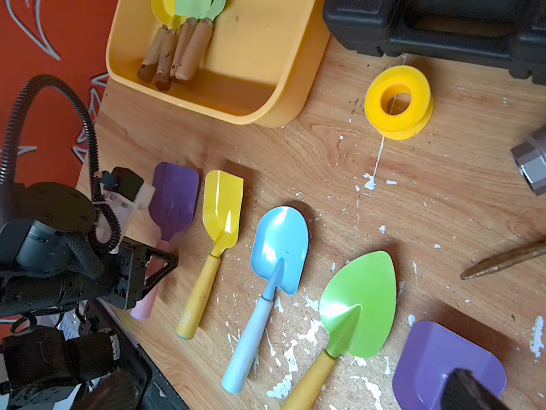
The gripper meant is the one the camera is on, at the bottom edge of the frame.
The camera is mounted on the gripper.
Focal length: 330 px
**Question:** At what distance from the camera does the purple blade located at 174,199 appear?
**Answer:** 0.484 metres

**Question:** From the jaws, how far left or right is the yellow shovel located at 222,185?
**Answer:** left: 0.086 metres

**Question:** The purple blade located at 174,199, left of the hand or right of it?
**Answer:** left

